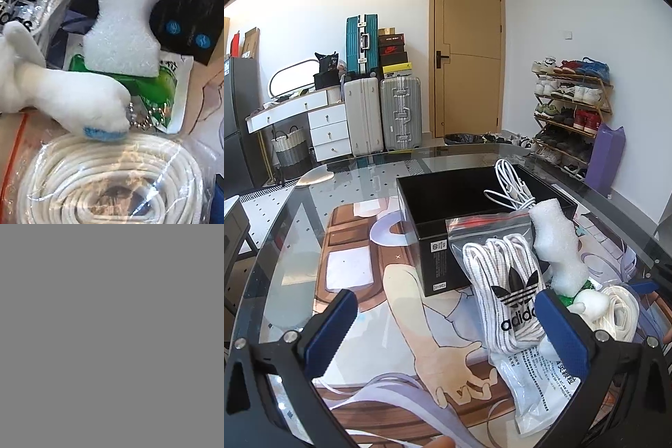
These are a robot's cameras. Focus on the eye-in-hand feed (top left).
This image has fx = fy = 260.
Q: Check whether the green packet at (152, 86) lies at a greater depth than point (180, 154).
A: Yes
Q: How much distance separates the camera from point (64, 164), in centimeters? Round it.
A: 11 centimeters
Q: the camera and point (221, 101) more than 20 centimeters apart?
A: No
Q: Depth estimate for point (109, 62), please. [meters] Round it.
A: 0.12 meters
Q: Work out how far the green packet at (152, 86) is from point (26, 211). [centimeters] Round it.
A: 8 centimeters
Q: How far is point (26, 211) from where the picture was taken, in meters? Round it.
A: 0.10 meters
